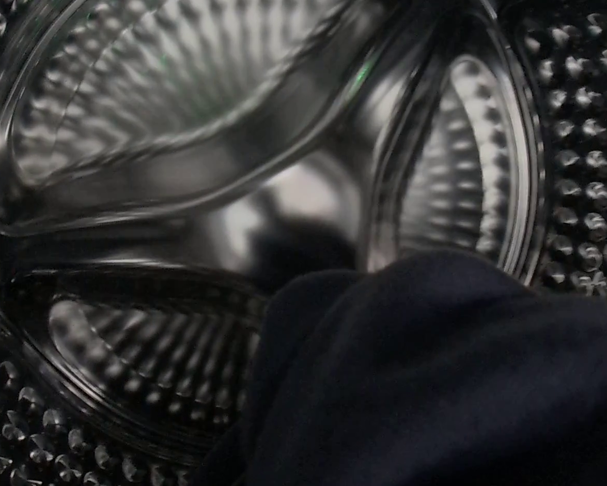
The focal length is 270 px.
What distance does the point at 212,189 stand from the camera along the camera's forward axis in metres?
0.15

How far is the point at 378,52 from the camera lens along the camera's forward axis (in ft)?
0.50

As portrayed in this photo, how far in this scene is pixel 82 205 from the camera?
0.472ft

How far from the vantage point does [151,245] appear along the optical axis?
0.510ft

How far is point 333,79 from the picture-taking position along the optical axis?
0.486ft

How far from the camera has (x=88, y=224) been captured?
0.479ft

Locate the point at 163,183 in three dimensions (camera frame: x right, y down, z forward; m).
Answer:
(-0.082, -0.037, 0.150)

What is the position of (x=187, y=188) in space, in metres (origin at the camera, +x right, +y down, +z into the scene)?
(-0.067, -0.033, 0.151)

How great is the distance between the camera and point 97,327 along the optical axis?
0.582 feet

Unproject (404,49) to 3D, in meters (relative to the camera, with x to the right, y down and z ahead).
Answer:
(0.064, -0.134, 0.157)

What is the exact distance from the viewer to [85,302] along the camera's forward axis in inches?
6.52

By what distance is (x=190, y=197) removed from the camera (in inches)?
5.96
